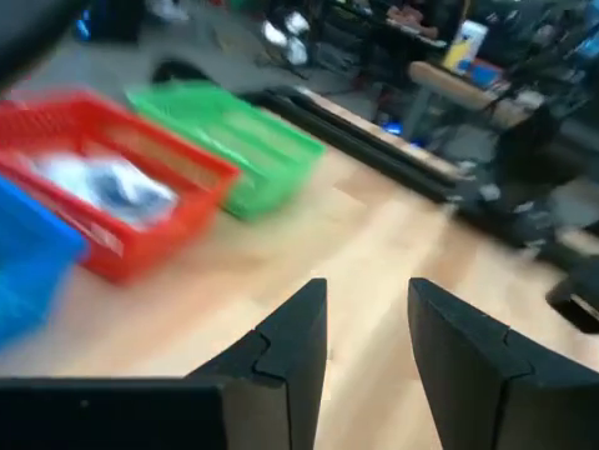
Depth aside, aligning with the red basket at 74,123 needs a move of twenty-two centimetres left and three centimetres up.
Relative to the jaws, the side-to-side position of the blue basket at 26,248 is seventeen centimetres left.
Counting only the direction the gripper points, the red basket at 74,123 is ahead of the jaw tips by twenty-three centimetres.
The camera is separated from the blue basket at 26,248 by twenty-one centimetres.
